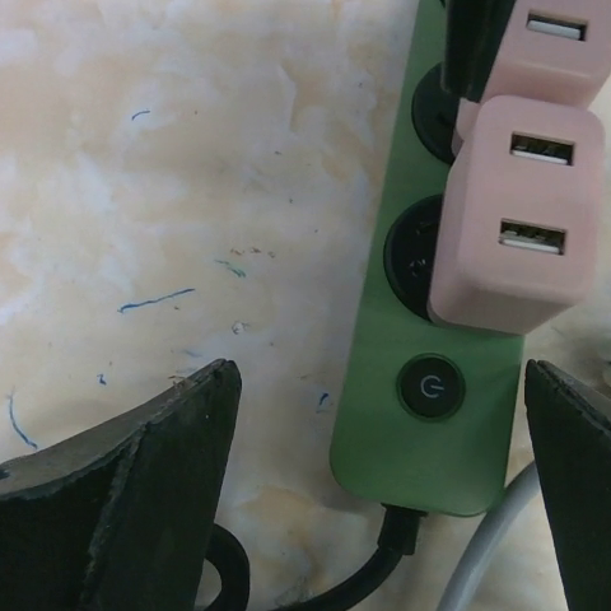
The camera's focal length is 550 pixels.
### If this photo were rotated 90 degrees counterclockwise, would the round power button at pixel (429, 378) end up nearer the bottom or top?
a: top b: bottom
a

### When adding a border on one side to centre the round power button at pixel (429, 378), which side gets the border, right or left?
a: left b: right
b

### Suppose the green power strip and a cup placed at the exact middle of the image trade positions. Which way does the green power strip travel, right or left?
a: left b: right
a

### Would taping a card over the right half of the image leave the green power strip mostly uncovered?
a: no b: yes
a

